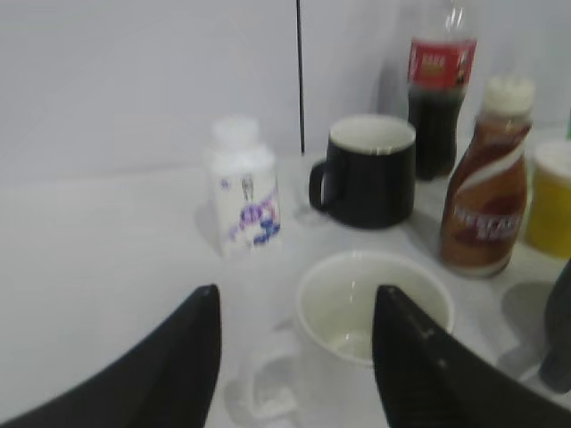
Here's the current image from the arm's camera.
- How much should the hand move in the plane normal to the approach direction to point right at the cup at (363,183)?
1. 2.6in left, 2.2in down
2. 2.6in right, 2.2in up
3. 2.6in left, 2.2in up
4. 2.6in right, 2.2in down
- 4. 2.6in right, 2.2in down
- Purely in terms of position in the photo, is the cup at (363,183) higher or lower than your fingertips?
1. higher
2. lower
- 1. higher
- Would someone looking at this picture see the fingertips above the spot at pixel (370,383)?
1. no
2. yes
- 2. yes
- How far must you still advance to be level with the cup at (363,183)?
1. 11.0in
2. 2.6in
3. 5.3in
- 1. 11.0in
